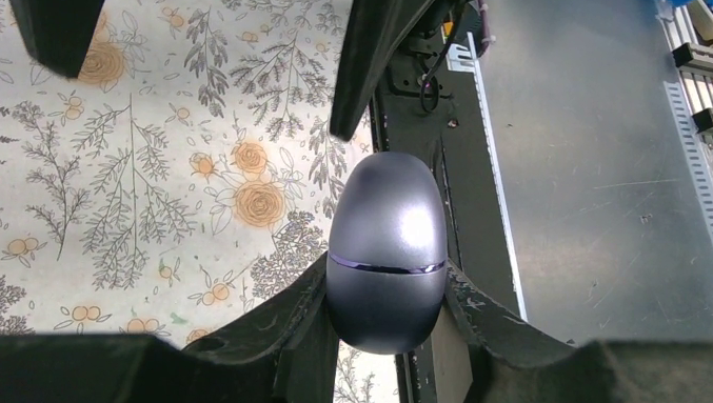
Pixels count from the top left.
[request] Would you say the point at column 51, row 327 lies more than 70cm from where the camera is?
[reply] Nope.
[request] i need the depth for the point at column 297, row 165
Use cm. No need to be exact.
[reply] Looks like 41cm.
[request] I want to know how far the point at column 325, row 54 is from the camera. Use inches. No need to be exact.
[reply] About 18in from the camera.
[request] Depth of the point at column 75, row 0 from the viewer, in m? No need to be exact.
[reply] I'd estimate 0.12m.
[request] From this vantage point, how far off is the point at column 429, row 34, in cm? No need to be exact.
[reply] Roughly 48cm.
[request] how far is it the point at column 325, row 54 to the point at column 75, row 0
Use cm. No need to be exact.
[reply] Somewhere around 35cm.
